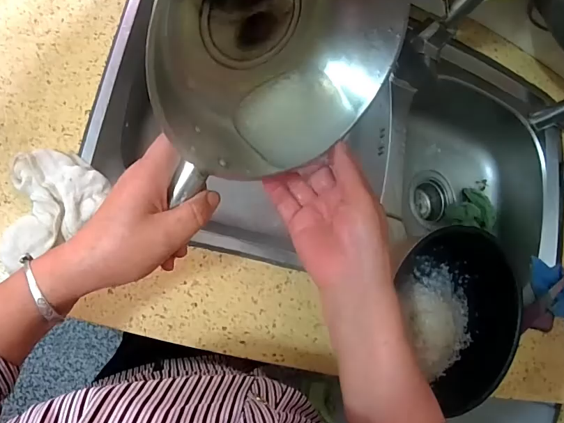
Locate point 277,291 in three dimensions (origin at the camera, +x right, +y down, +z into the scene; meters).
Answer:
(-0.004, 0.091, 0.489)

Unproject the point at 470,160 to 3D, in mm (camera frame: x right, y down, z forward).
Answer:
(379, -102, 787)

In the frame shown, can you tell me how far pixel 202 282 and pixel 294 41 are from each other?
10.76 inches

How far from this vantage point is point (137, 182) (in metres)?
0.290

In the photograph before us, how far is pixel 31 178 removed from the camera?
412 millimetres

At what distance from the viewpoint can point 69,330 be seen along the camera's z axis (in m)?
1.095

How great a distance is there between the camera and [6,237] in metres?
0.403

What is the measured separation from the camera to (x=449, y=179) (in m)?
0.790

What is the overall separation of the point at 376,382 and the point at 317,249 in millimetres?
124

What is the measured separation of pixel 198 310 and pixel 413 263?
280 millimetres

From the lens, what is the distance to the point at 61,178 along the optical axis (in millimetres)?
418

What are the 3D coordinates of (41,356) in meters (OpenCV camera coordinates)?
(-0.678, 0.425, 1.049)

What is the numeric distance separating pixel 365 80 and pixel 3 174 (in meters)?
0.411

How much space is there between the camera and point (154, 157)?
29.9 cm

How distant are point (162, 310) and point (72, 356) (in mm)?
852

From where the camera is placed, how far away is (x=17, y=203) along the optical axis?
424 millimetres

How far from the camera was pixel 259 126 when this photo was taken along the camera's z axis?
1.249 ft

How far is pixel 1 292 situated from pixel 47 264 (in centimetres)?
4.5
